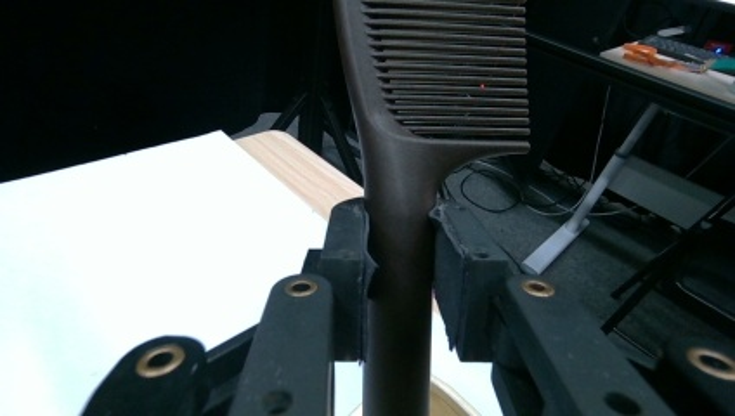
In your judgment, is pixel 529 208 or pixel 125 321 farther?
pixel 529 208

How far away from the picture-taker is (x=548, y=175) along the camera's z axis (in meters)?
1.754

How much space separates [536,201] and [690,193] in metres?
0.557

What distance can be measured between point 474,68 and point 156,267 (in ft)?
1.063

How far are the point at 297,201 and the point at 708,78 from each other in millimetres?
986

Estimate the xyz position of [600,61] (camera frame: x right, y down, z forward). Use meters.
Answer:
(0.481, -0.300, 0.769)

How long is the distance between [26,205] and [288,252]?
0.247 metres

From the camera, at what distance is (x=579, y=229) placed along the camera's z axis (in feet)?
4.854

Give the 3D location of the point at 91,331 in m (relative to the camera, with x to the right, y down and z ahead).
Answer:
(-0.199, 0.090, 0.270)

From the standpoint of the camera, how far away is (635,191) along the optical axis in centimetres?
129.0

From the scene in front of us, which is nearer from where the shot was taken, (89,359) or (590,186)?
(89,359)

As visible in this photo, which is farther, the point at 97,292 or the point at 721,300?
the point at 721,300

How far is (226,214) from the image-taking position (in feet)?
1.266

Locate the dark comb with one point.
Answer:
(408, 174)

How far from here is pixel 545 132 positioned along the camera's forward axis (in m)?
1.389

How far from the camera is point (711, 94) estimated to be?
2.441 feet

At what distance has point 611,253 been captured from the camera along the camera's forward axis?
1448mm

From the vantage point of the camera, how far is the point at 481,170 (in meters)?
1.790
